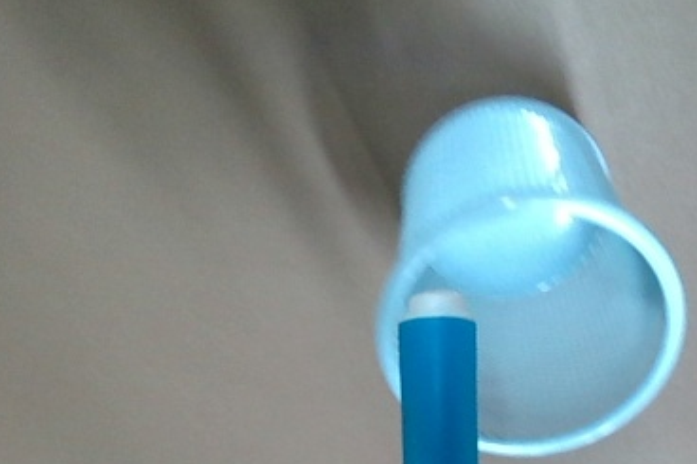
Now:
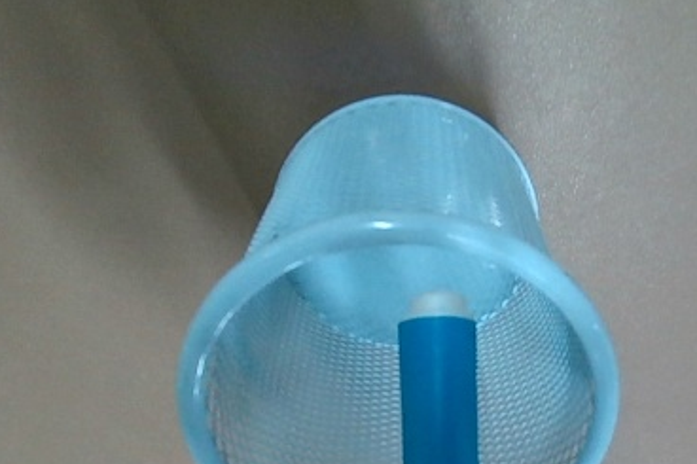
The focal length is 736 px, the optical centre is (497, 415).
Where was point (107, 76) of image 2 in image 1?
[284, 96]
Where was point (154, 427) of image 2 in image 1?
[301, 370]
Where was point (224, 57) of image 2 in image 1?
[371, 77]
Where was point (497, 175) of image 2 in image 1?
[586, 159]
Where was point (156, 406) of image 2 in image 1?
[304, 353]
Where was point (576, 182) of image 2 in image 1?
[640, 160]
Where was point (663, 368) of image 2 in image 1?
out of view
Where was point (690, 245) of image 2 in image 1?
out of view
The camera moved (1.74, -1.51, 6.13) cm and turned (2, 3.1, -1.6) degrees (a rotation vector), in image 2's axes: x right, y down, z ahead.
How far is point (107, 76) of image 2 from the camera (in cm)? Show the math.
Same point in image 1: (284, 96)
Lens distortion: small
Without the rotation = (284, 96) rotated by (-2, -3.1, 1.6) degrees = (252, 115)
Disparity in x = 252 - 107 = 145 px
Pixels from centre = 252 - 497 = -245 px
Depth = (focal length * move right - pixels from centre * move ahead) / disparity = (736 * 1.74 - (-245) * 6.13) / 145 = (1280.64 - (-1501.85)) / 145 = 2782.49 / 145 = 19.2 cm
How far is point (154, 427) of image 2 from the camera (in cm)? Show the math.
Same point in image 1: (301, 370)
Lens distortion: small
Without the rotation = (301, 370) rotated by (-2, -3.1, 1.6) degrees = (259, 389)
Disparity in x = 259 - 154 = 105 px
Pixels from centre = 259 - 497 = -238 px
Depth = (focal length * move right - pixels from centre * move ahead) / disparity = (736 * 1.74 - (-238) * 6.13) / 105 = (1280.64 - (-1458.94)) / 105 = 2739.58 / 105 = 26.1 cm
